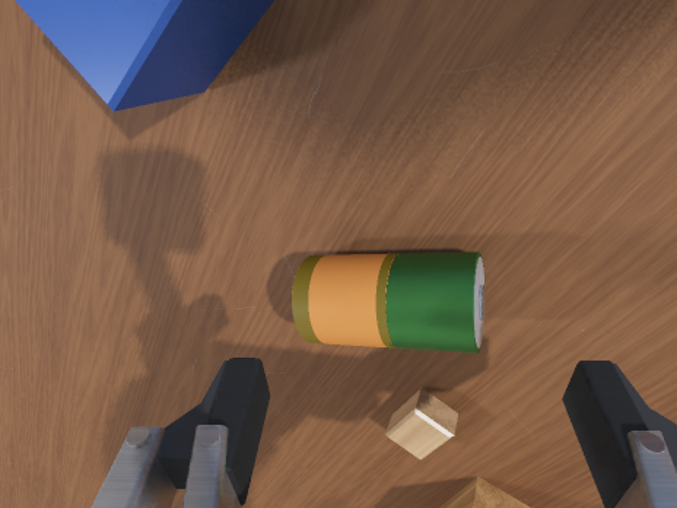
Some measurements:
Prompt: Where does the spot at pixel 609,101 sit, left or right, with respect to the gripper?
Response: Right.

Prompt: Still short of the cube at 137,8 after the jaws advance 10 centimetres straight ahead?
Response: No.

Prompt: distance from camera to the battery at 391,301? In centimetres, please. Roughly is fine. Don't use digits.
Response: Fourteen centimetres.

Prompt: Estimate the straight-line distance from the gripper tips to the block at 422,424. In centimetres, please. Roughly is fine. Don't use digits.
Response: Eight centimetres.

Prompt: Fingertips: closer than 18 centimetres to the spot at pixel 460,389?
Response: Yes.

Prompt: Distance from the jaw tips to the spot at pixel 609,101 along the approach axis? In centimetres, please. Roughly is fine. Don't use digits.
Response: Five centimetres.

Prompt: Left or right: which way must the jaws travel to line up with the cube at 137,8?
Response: Left.

